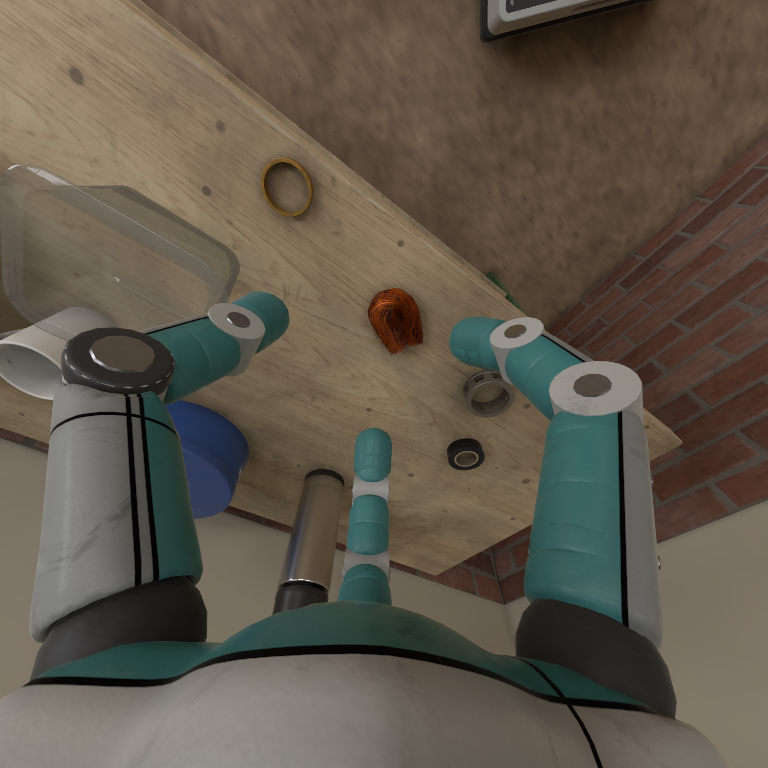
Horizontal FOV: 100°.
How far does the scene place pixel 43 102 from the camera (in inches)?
11.41

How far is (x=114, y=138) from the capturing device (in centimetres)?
30.5

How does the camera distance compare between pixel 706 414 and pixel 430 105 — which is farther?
pixel 430 105

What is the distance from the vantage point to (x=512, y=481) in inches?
24.18

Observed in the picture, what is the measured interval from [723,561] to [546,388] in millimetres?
934

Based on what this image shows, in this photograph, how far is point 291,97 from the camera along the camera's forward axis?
961 mm

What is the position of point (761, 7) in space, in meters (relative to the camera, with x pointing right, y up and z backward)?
(0.994, 0.991, -0.842)

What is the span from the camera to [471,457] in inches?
22.23

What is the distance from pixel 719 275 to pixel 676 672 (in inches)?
39.37

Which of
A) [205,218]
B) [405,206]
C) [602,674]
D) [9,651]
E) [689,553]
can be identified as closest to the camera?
[602,674]

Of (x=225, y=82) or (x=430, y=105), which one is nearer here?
(x=225, y=82)

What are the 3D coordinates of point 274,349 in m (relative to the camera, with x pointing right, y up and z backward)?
(-0.152, 0.048, -0.444)

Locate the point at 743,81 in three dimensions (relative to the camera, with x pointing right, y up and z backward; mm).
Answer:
(1040, 875, -925)

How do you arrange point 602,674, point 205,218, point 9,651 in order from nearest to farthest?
point 602,674 → point 205,218 → point 9,651

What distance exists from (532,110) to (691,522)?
1193mm

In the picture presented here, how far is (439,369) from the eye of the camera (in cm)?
46.0

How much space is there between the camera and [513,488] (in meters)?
0.628

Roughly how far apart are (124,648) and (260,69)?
1.335 metres

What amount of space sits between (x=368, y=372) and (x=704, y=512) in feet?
2.712

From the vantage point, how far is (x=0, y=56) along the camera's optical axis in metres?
0.272

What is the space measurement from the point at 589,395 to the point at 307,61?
4.192 ft

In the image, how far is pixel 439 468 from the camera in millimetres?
594

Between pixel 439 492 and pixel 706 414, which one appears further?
pixel 706 414
